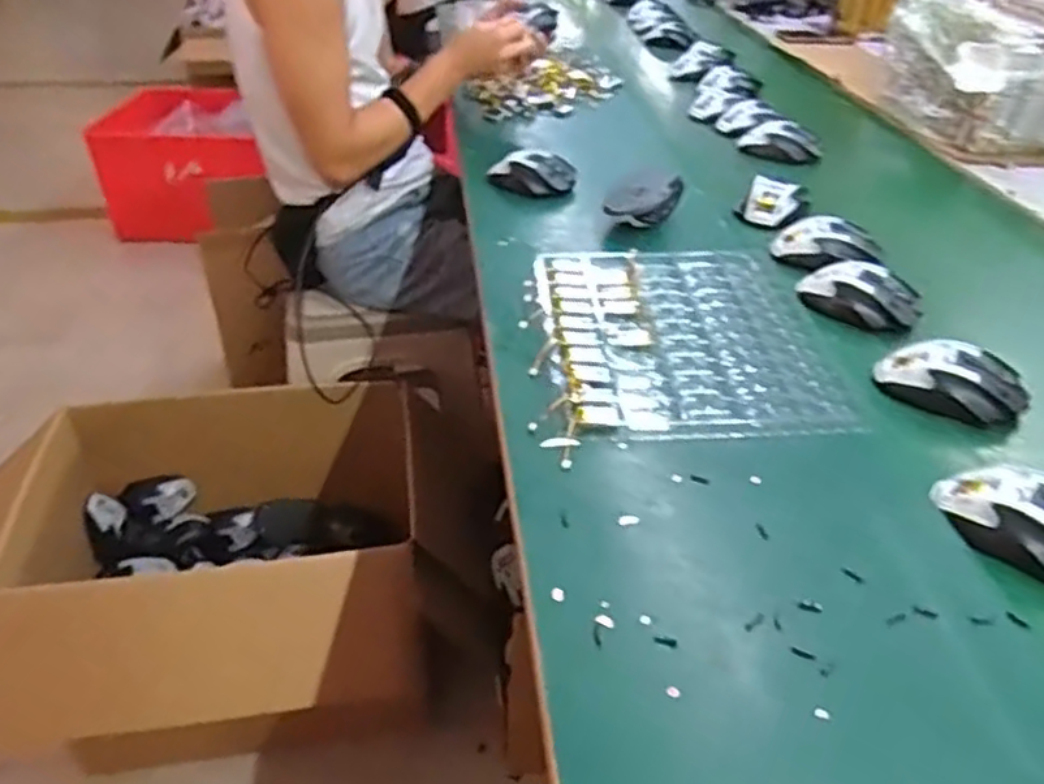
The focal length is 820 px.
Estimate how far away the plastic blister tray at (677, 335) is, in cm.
77.0
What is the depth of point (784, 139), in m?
1.178
